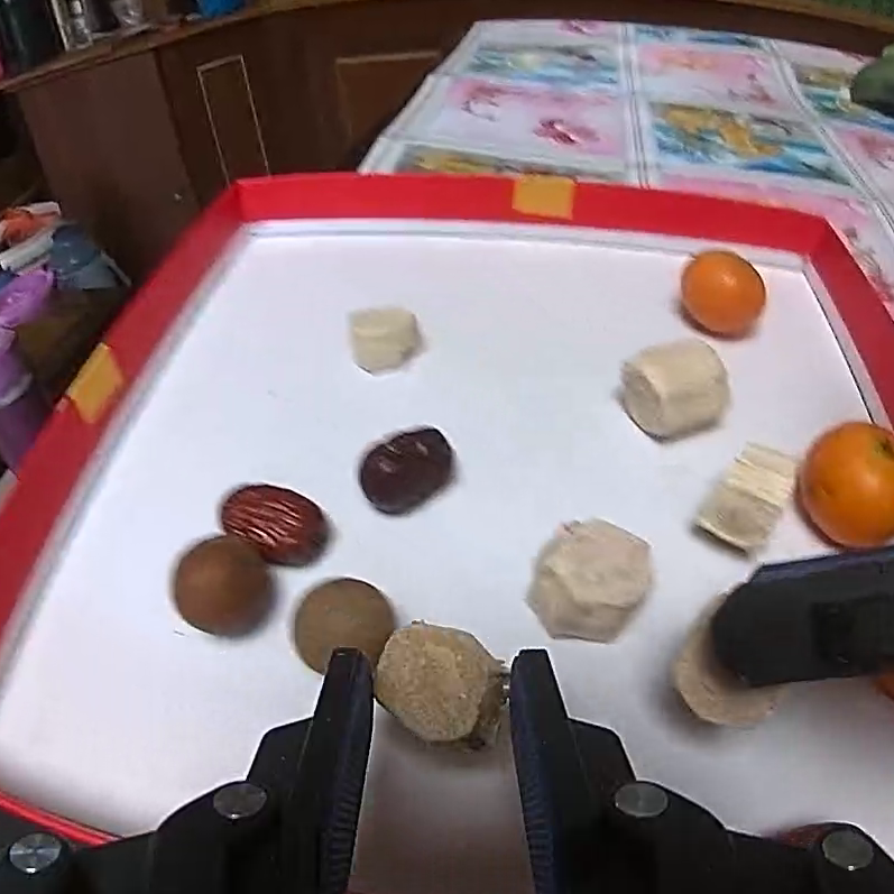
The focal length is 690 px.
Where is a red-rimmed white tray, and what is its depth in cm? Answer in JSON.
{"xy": [70, 700], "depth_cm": 15.1}
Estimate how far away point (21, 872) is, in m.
0.061
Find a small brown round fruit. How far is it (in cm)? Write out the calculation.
Position in the image: (220, 579)
Edges: (222, 535), (222, 635)
Apparent size = 635 − 535 = 100 px
Real size ≈ 2.3 cm
Depth = focal length × real size / apparent size = 690 × 2.3 / 100 = 15.9 cm
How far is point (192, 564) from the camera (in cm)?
15.0
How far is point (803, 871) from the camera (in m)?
0.066
